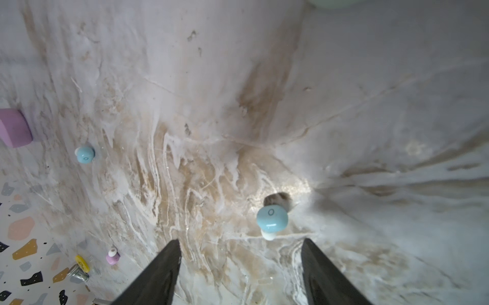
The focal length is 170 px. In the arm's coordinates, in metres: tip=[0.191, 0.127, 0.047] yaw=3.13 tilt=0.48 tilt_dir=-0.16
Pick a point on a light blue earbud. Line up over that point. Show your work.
Light blue earbud: pixel (272, 217)
Where the gripper would land: (258, 219)
Gap right in the image ≈ 0.009 m
Gap up in the image ≈ 0.005 m
Image right, in the arm's axes = (cos(yaw), sin(yaw)) = (cos(3.13), sin(3.13)) = (-1.000, 0.012)
Image up, in the arm's axes = (-sin(yaw), cos(yaw)) = (-0.012, -1.000)
Move = gap right × image right + gap up × image up = 0.009 × (-1.000, 0.012) + 0.005 × (-0.012, -1.000) = (-0.009, -0.005) m
Goal = tip + move = (0.191, 0.127) + (-0.009, -0.005) = (0.182, 0.122) m
Length of the move = √((-0.009)² + (-0.005)²) = 0.010 m
Lined up to begin with (within 0.02 m)? 0.010 < 0.02, so yes
